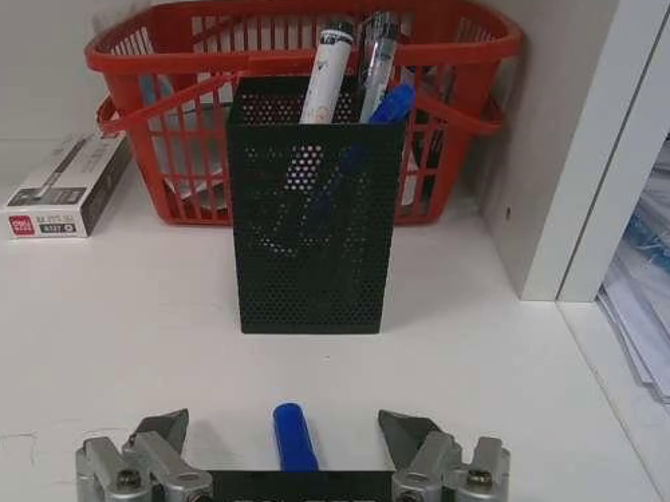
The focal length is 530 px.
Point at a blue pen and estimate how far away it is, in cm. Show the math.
Location: (292, 438)
Edges: (277, 441), (309, 435)
Size in pixels = √((309 − 277)² + (441 − 435)²) = 33 px
True size ≈ 1.3 cm
Distance = focal length × true size / size in pixels = 530 × 1.3 / 33 = 20.9 cm
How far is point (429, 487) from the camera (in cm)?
12.2
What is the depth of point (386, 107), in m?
0.202
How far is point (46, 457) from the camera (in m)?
0.220
